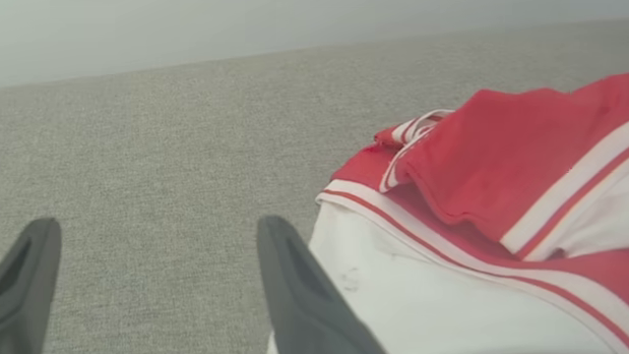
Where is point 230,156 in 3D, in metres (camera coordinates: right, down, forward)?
(-0.051, -0.013, 0.303)

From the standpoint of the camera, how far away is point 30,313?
0.238 ft

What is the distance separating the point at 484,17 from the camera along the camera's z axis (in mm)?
716

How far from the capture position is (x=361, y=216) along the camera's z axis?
0.833ft

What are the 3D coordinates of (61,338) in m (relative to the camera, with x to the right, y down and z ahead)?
(-0.106, 0.070, 0.191)

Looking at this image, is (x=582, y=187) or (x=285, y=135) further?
(x=285, y=135)

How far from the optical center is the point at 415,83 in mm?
388

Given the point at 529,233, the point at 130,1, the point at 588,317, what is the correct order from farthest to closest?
1. the point at 130,1
2. the point at 529,233
3. the point at 588,317

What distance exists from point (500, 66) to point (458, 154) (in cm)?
19.8

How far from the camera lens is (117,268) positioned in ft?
0.734

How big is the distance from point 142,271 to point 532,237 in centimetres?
17.0

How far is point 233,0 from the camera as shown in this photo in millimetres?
607

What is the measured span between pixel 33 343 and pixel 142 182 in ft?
0.693

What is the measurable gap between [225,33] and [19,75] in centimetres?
27.5

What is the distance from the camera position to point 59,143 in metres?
0.312

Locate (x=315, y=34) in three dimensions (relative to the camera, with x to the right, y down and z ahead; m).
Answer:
(-0.002, -0.182, 0.661)

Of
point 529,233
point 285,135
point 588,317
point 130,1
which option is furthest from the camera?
point 130,1

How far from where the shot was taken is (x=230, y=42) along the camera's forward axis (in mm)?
636

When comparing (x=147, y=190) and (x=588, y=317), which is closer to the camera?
(x=588, y=317)

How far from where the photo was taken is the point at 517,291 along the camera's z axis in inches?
8.26

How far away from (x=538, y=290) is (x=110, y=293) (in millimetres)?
173

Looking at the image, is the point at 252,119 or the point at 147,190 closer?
the point at 147,190

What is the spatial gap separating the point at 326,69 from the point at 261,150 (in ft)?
0.445
